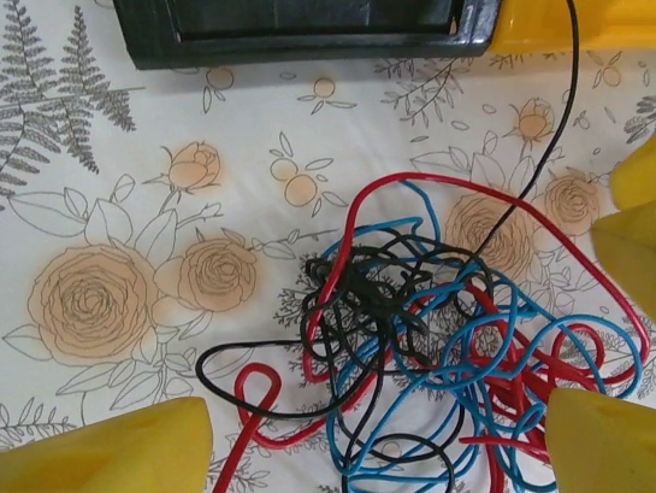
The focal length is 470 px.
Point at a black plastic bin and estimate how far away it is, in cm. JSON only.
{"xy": [190, 9], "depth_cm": 13.5}
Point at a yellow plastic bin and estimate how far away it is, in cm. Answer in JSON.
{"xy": [637, 1], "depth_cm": 16.9}
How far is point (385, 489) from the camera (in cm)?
16.9
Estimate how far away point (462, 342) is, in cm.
17.2
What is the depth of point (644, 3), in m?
0.170
